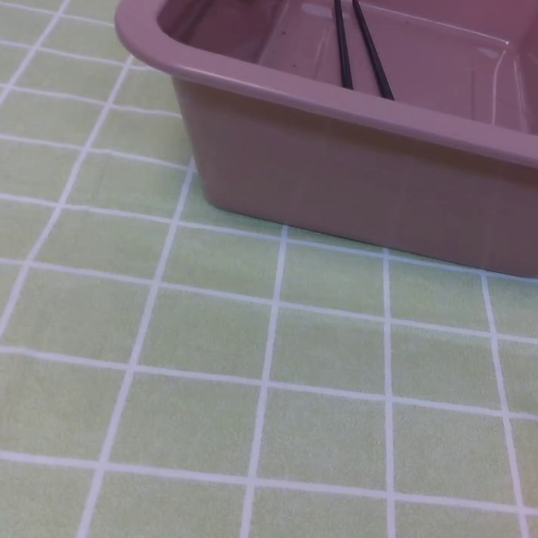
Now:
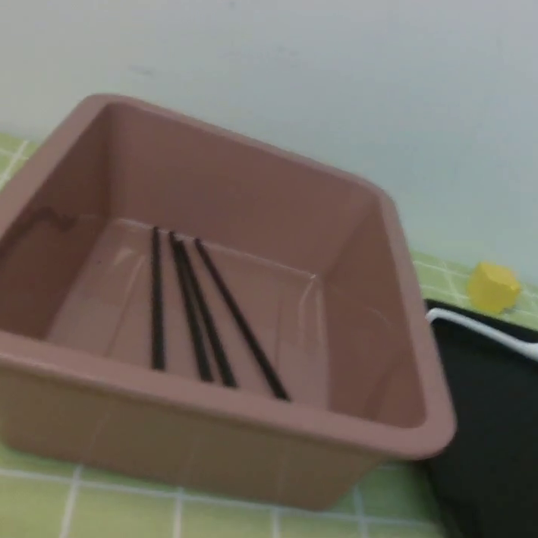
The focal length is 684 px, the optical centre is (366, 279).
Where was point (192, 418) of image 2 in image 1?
[401, 159]
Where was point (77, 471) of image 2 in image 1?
[284, 230]
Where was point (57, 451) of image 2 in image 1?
[263, 208]
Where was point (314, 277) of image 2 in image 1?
[506, 45]
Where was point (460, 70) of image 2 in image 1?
out of view
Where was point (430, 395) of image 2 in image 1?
out of view
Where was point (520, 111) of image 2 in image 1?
out of view
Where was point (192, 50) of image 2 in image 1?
out of view
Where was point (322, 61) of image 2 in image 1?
out of view
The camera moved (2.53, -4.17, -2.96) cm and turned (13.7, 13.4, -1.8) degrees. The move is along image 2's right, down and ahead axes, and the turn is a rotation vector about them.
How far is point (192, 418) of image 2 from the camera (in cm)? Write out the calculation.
In image 1: (401, 159)
Lens distortion: small
Corrected for the turn = (401, 159) rotated by (-13.7, -13.4, 1.8) degrees = (241, 323)
Parallax in y = 323 − 418 = -95 px
Pixels from centre = 323 − 279 = 44 px
Depth = (focal length × move down − pixels from centre × move ahead) ÷ parallax = (684 × (-4.17) − 44 × (-2.96)) ÷ (-95) = (-2852.28 − (-130.24)) ÷ (-95) = -2722.04 ÷ (-95) = 28.7 cm
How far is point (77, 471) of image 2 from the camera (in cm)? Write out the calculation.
In image 1: (284, 230)
Lens distortion: small
Corrected for the turn = (284, 230) rotated by (-13.7, -13.4, 1.8) degrees = (110, 392)
Parallax in y = 392 − 471 = -79 px
Pixels from centre = 392 − 279 = 113 px
Depth = (focal length × move down − pixels from centre × move ahead) ÷ parallax = (684 × (-4.17) − 113 × (-2.96)) ÷ (-79) = (-2852.28 − (-334.48)) ÷ (-79) = -2517.8 ÷ (-79) = 31.9 cm
